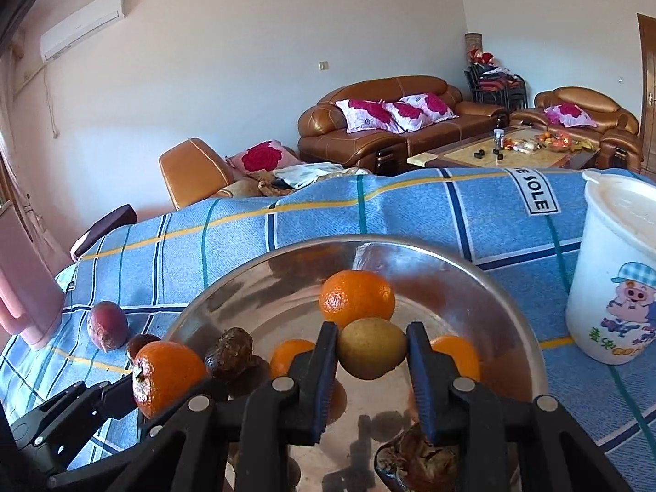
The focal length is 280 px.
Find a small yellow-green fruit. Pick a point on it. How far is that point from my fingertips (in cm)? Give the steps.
Where the fingertips would meet: pixel (372, 335), depth ≈ 12.9 cm
Small yellow-green fruit: pixel (373, 347), depth ≈ 10.4 cm
Ahead = object depth - fingertip depth = 10.4 - 12.9 = -2.5 cm
Right of the fingertips ≈ 0.0 cm
Down from the fingertips ≈ -0.2 cm
Distance = √(ahead² + right² + down²) = √((-2.5)² + 0.0² + (-0.2)²) = 2.5 cm
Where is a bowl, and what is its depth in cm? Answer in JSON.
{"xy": [459, 262], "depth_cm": 17.9}
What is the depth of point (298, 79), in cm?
217.6
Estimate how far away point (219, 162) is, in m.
1.084
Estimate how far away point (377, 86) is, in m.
2.445
